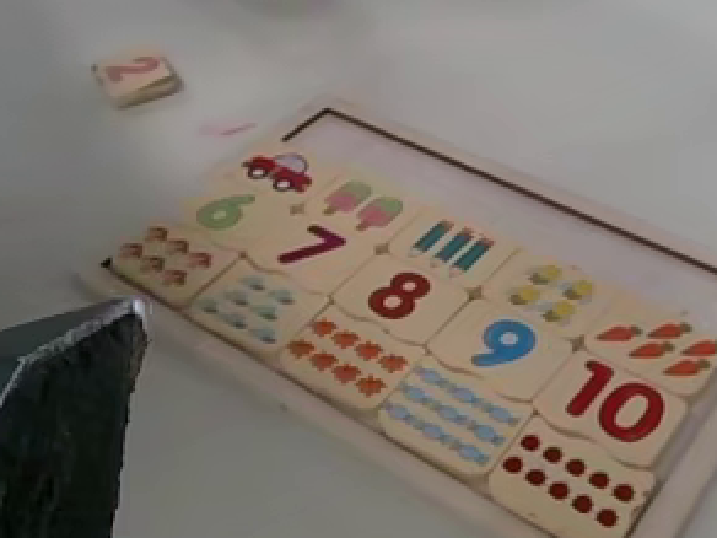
Based on this photo, what's the distance between point column 421, row 136 and point column 67, row 428? In meters, please.
Roughly 0.286 metres
Based on this photo, what's the distance between point column 141, row 246 and point column 11, row 411? In meters, please.
Roughly 0.249 metres
Based on this photo, what's the distance between point column 263, row 423 and point column 445, row 65? In meters, please.
Roughly 0.198 metres
Of point column 445, row 65 and point column 141, row 246, which has the smaller depth?
Point column 141, row 246
which one closer to camera, point column 263, row 423 or point column 67, row 428?
Point column 67, row 428
